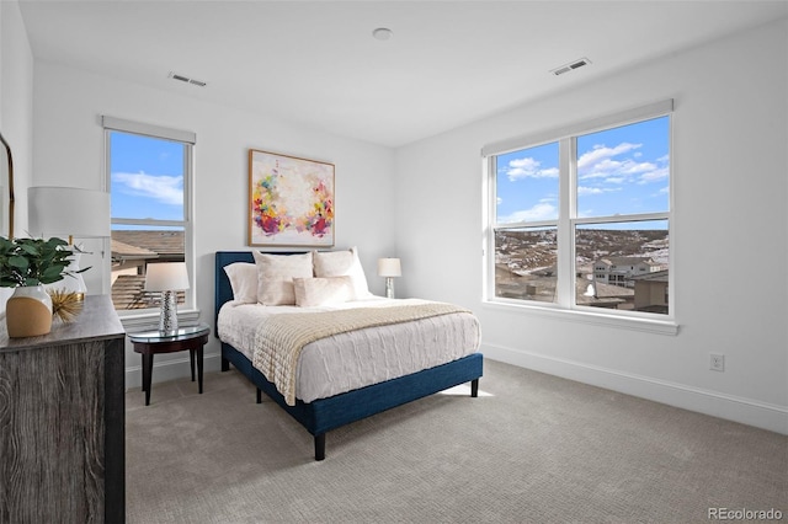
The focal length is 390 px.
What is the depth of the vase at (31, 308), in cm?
124.2
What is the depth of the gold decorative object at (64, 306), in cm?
154.3
